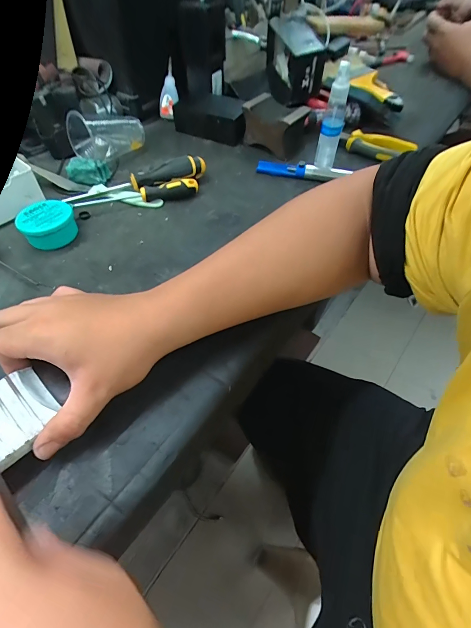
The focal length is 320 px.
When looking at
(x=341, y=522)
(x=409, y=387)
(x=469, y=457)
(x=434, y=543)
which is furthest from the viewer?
(x=409, y=387)

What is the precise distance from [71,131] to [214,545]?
0.96 meters

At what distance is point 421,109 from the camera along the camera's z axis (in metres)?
0.60

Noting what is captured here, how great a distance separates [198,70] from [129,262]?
414 millimetres

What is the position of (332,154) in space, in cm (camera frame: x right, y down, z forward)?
(14.4, -23.7, 48.0)

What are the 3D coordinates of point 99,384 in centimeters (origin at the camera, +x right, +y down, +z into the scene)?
(-10.5, 5.4, 25.0)

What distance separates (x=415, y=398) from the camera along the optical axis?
3.499ft

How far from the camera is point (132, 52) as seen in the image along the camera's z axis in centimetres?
51.6

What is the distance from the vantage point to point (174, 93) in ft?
1.89

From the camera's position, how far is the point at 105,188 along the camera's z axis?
1.499 feet

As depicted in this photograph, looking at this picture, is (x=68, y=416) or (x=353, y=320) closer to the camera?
(x=68, y=416)

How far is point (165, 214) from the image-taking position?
43.8 cm

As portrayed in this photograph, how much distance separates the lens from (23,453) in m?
0.24

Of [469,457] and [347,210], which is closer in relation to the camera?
[469,457]

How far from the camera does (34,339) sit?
0.24 meters

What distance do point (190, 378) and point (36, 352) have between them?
0.406ft

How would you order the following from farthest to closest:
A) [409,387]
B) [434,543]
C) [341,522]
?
1. [409,387]
2. [341,522]
3. [434,543]

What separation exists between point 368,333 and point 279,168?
799 mm

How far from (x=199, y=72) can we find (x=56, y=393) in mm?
583

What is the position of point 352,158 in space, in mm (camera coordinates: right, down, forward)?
(193, -255, 532)

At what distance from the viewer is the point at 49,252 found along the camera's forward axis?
0.39 meters

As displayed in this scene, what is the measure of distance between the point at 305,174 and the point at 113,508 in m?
0.47

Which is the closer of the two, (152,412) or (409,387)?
(152,412)
